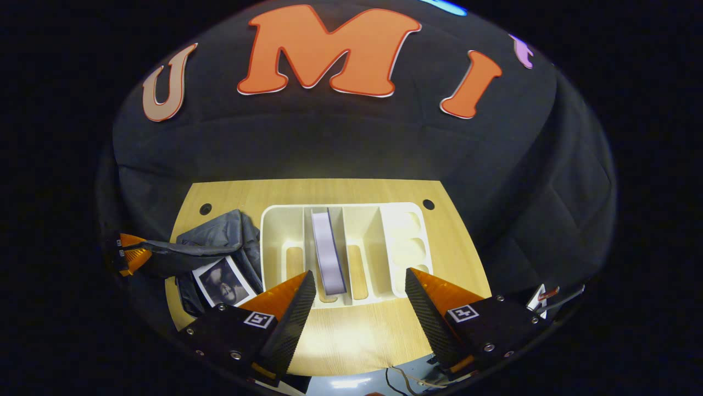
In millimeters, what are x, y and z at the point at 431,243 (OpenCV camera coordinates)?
(272, 156, 538)

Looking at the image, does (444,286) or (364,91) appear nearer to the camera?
(444,286)

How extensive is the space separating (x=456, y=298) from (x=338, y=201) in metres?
0.546

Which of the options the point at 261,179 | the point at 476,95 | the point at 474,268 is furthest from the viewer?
the point at 261,179

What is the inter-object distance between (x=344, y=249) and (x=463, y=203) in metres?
0.915

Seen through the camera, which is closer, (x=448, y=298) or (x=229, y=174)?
(x=448, y=298)

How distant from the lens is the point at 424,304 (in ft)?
0.292

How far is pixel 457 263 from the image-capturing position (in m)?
0.489

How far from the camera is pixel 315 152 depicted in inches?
20.50

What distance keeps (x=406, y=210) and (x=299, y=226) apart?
263 millimetres

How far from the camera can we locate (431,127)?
46.5 centimetres

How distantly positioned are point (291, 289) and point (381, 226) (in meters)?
0.281

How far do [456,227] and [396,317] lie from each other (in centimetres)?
43.9

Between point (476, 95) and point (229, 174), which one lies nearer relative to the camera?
point (476, 95)

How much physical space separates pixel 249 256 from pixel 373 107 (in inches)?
21.89

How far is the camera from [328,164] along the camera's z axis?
0.587m

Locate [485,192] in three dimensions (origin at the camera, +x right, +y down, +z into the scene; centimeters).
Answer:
(78.2, -6.6, 81.1)

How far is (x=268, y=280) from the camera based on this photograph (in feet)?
1.007

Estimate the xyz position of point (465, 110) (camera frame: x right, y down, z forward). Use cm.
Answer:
(36.0, -33.0, 39.5)

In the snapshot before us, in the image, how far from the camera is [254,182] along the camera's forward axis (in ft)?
1.988

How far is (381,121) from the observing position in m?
0.435

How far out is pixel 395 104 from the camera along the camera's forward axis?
1.254 ft

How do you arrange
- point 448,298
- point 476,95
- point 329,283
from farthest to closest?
1. point 476,95
2. point 329,283
3. point 448,298
